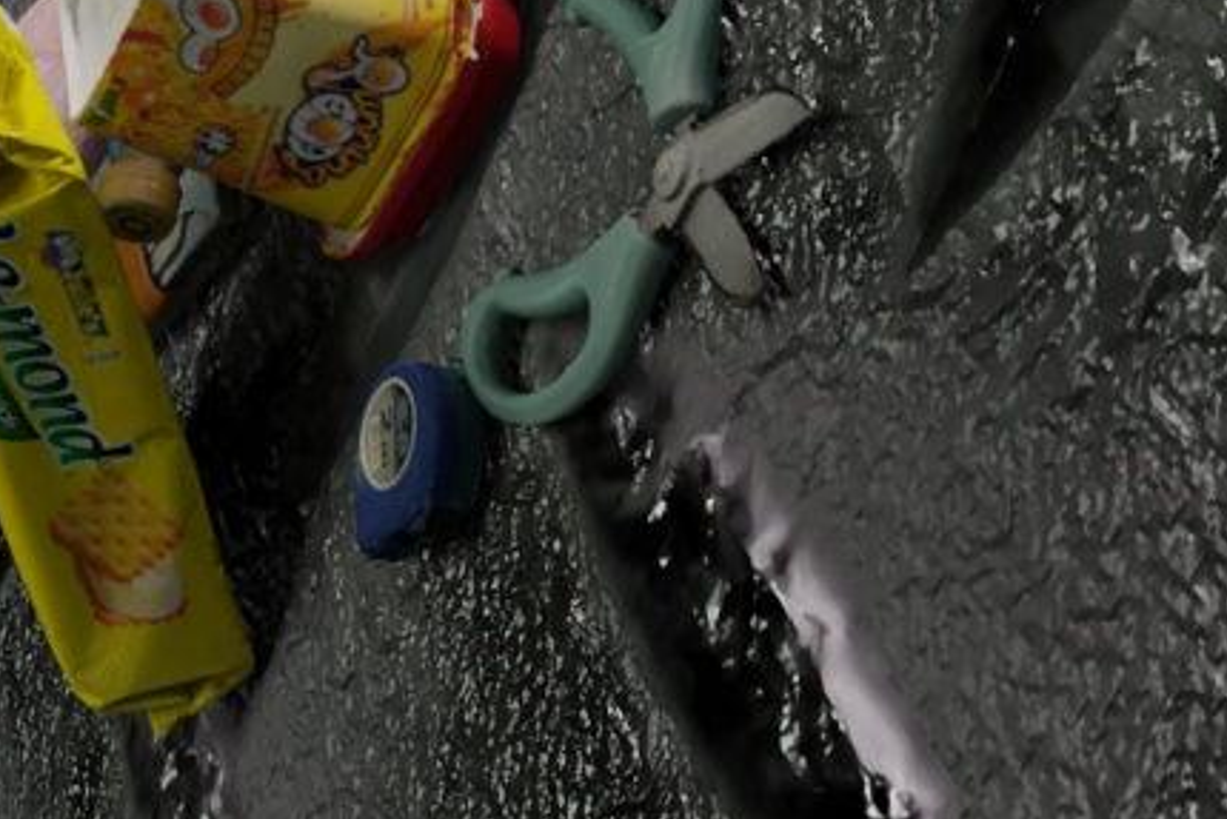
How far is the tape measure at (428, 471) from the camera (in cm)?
79.6
